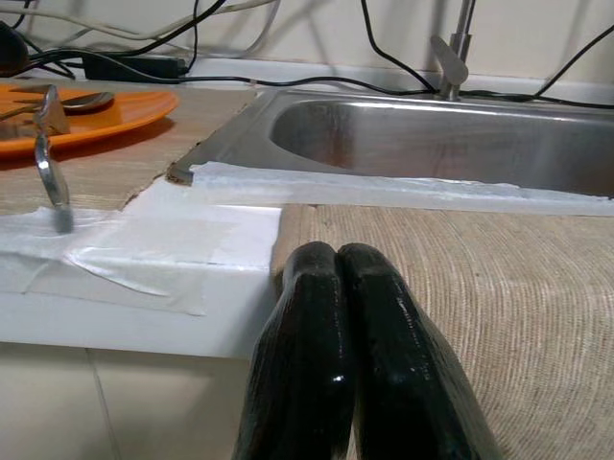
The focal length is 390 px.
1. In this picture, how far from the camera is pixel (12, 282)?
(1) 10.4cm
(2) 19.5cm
(1) 10.4cm
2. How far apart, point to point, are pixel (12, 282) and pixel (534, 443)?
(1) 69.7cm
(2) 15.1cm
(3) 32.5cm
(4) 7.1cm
(2) 15.1cm
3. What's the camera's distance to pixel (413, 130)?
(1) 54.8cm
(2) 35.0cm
(1) 54.8cm
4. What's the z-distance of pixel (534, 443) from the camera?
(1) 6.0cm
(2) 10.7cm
(2) 10.7cm
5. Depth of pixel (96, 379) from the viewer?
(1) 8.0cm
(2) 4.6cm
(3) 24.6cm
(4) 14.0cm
(4) 14.0cm
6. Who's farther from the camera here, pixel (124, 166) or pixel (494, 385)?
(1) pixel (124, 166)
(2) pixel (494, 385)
(1) pixel (124, 166)
